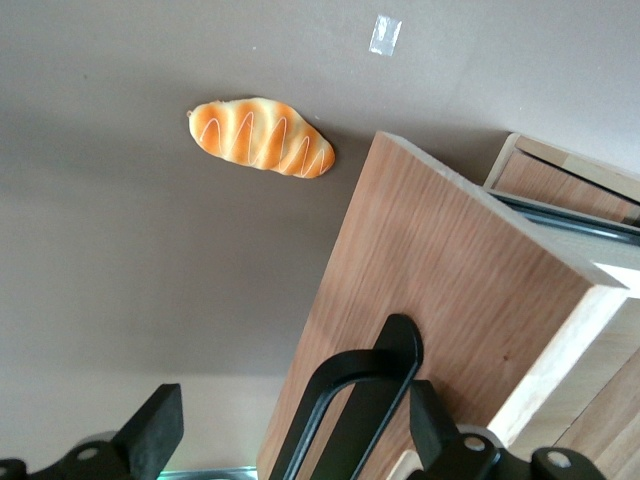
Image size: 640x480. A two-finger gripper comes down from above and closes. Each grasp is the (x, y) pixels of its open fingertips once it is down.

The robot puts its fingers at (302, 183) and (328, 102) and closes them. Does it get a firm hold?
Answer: No

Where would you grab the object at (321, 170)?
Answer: [[256, 173], [279, 87]]

